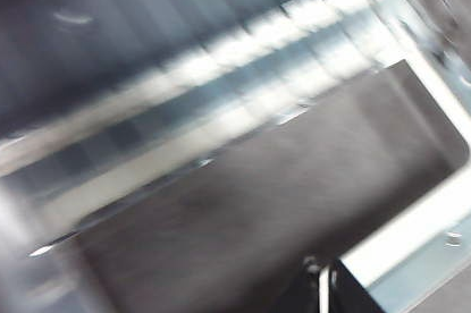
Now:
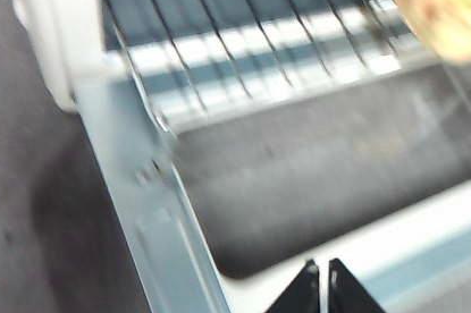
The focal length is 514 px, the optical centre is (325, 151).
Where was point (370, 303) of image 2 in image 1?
on the gripper
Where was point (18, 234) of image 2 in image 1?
out of view
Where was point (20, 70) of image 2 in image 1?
out of view
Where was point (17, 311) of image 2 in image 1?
out of view
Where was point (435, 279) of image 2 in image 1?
out of view
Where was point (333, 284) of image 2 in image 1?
on the gripper
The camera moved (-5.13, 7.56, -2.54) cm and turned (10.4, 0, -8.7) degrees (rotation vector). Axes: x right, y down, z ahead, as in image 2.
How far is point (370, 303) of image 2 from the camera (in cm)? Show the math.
Same point in image 1: it moves with the camera, so can't triangulate
Depth ≈ 9.5 cm
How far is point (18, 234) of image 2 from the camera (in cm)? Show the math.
Same point in image 1: out of view, so can't triangulate
Depth ≈ 26.2 cm
